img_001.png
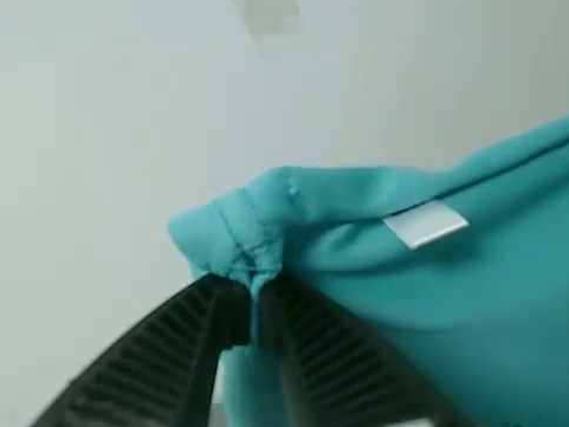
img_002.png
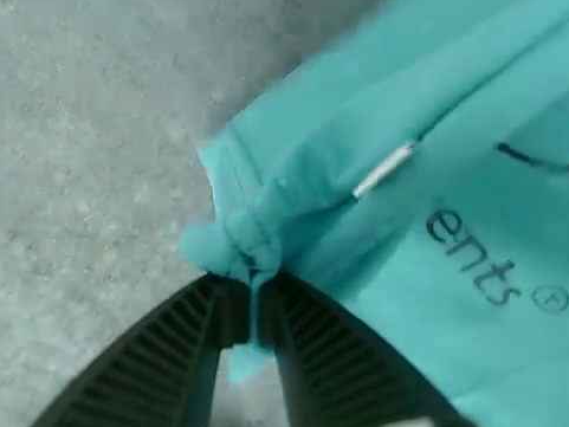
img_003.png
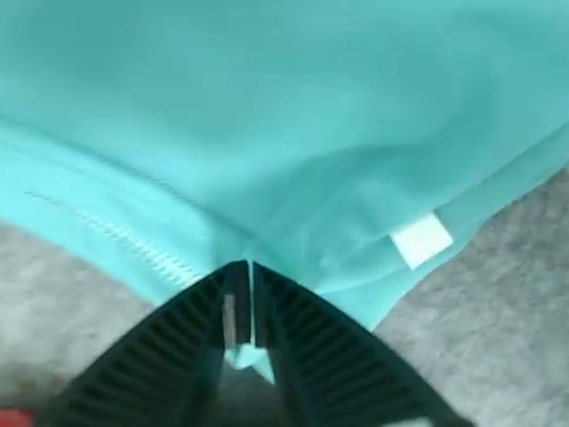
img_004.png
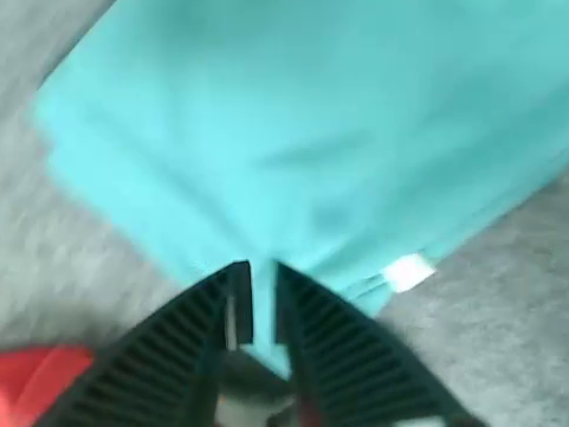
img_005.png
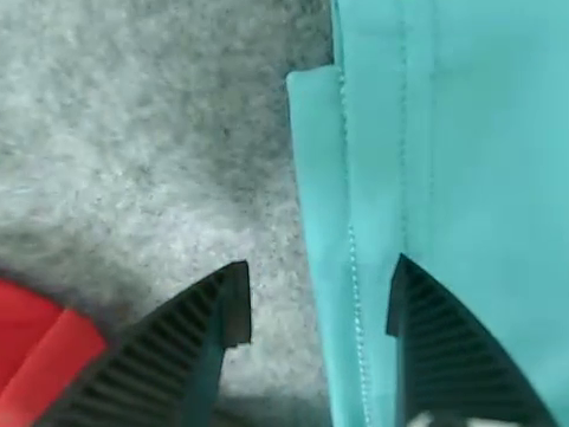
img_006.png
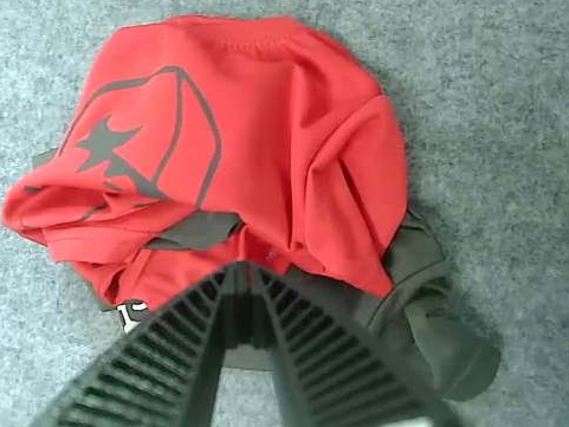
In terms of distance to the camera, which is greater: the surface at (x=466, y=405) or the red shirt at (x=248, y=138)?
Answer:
surface at (x=466, y=405)
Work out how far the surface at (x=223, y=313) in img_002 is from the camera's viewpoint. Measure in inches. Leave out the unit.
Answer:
4.6
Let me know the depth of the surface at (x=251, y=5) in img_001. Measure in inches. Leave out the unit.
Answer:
22.0
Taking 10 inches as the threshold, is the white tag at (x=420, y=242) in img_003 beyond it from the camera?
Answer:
No
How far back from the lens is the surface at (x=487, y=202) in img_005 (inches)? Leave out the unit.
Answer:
4.9
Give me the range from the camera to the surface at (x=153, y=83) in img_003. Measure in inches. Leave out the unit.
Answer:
5.5
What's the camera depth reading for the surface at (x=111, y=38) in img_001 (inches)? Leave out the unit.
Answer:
21.7
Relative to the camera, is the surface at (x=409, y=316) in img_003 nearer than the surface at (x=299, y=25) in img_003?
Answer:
No
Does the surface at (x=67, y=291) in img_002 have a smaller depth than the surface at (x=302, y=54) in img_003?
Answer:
No
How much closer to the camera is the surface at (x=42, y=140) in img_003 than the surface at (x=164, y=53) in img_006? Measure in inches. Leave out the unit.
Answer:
4.6
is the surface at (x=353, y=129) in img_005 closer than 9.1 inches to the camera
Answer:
Yes
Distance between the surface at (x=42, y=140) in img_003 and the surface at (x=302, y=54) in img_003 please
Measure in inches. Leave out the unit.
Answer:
2.9
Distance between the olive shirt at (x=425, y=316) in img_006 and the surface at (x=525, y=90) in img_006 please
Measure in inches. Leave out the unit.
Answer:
5.4
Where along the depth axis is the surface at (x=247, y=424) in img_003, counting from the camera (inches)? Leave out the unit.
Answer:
8.0
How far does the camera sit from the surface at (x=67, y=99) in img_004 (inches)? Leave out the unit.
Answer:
7.7
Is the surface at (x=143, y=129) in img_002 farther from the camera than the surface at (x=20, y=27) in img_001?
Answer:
No
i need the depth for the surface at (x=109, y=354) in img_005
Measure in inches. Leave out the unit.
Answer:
3.8
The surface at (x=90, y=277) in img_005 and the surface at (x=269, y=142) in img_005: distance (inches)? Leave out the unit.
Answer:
2.4
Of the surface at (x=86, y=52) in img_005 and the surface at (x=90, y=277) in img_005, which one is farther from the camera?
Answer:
surface at (x=90, y=277) in img_005
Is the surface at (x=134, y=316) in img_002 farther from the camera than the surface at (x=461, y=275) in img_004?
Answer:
Yes
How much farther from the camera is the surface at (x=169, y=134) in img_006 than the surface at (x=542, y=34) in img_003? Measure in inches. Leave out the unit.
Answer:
3.9
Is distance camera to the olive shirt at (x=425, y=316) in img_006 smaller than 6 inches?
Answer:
No
